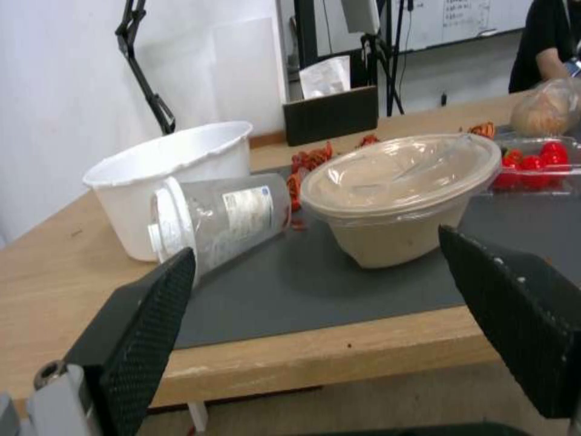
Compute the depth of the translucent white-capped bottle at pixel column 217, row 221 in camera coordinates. Roughly 305mm
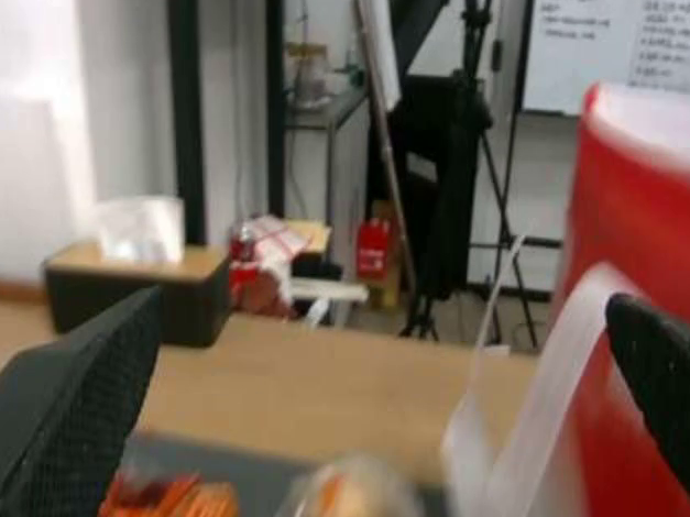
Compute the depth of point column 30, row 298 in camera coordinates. Roughly 787mm
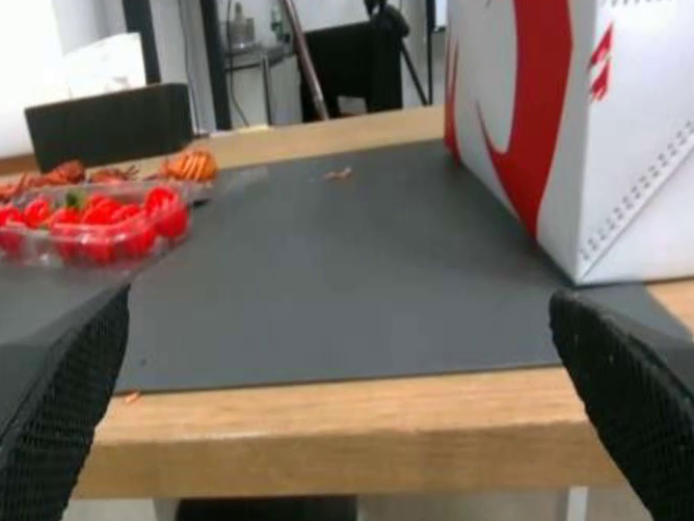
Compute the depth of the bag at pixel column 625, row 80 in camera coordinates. Roughly 223mm
